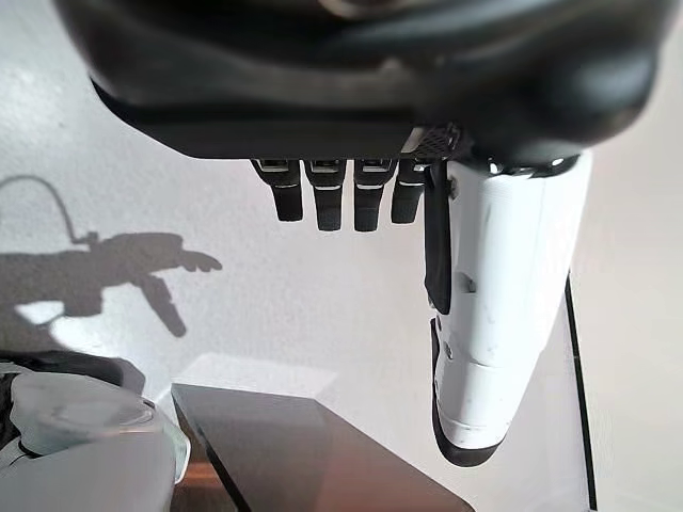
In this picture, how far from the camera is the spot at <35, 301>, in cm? about 43.9 centimetres
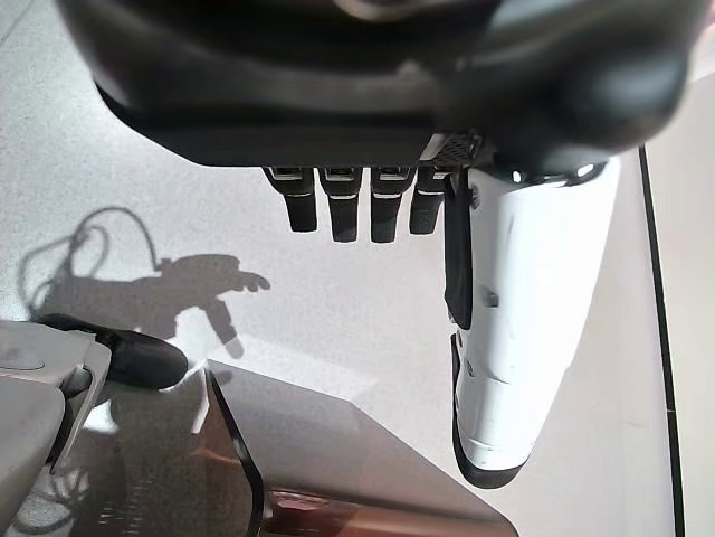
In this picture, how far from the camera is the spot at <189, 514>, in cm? about 50.0 centimetres
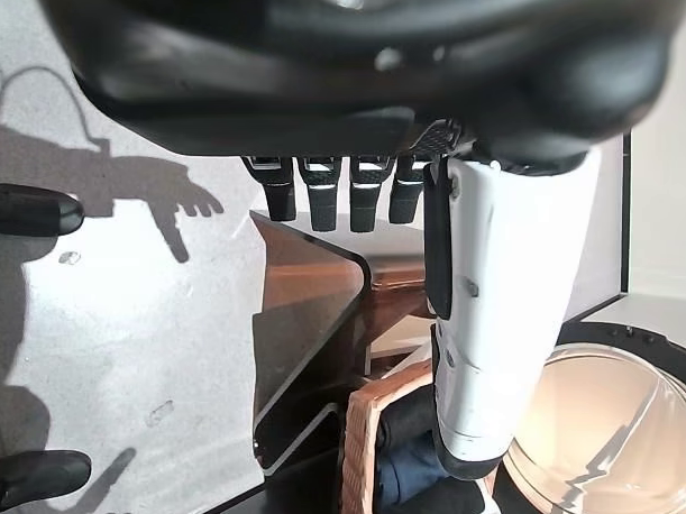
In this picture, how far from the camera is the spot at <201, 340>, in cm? about 59.9 centimetres
